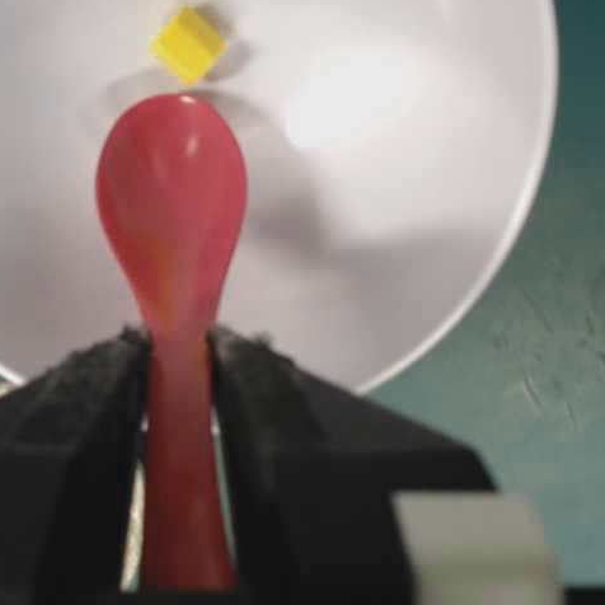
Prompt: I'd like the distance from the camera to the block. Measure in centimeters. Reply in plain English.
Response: The block is at a depth of 22.1 centimeters.

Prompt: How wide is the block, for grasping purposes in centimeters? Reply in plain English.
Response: From the image, the width of the block is estimated at 1.6 centimeters.

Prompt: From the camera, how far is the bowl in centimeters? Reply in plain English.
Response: The bowl lies at roughly 21.4 centimeters from the camera.

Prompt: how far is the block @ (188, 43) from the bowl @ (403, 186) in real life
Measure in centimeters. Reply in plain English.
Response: The estimated distance from the block to the bowl is 6.9 centimeters.

